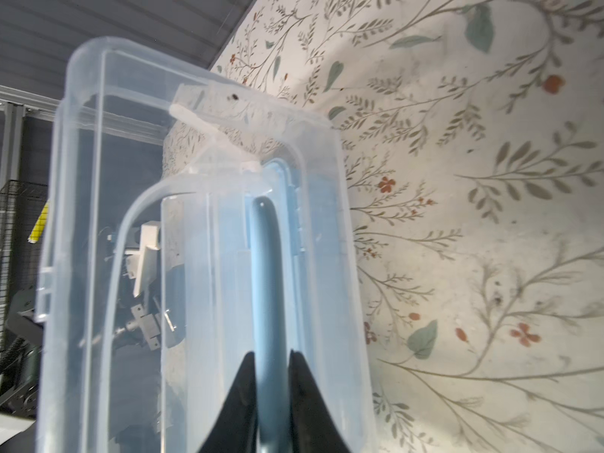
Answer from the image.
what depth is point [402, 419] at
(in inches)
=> It's about 8.5 in away.
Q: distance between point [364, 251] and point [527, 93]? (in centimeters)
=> Estimated: 14.7 cm.
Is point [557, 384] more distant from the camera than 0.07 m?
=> yes
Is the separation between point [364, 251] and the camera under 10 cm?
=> no
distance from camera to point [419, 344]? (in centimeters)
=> That's 20.9 cm.
